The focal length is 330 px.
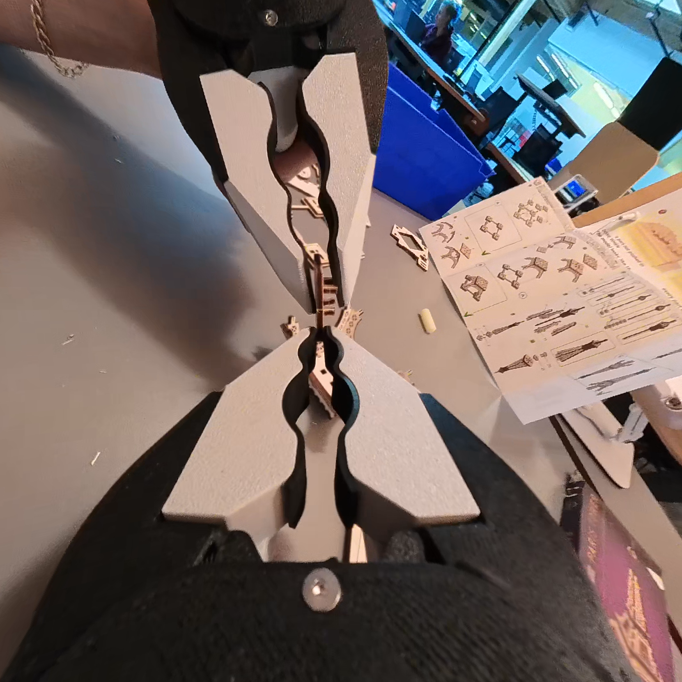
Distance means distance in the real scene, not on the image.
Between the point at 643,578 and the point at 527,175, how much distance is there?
85.30 inches

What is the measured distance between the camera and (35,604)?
0.301 ft

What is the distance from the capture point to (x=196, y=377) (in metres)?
0.167

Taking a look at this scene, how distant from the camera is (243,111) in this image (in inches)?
5.45

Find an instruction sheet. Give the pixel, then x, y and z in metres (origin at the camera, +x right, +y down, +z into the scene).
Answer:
(566, 298), at (0.241, -0.043, 0.377)

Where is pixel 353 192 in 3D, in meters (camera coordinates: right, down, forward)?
(0.004, -0.063, 0.147)

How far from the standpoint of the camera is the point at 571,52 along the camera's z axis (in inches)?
216.75

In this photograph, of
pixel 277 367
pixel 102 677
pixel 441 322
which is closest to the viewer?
pixel 102 677

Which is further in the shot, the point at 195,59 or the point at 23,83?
the point at 23,83

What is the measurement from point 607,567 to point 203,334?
1.109 ft

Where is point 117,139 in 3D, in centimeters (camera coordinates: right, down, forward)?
(-16.2, -14.3, 23.6)

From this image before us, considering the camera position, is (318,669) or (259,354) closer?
(318,669)

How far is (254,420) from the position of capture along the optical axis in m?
0.082

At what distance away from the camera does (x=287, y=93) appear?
0.537 feet

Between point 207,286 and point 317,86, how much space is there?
4.79 inches

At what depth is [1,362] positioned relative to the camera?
0.122 meters

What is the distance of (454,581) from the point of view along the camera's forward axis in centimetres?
5.0

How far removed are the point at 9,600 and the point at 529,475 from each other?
341 mm
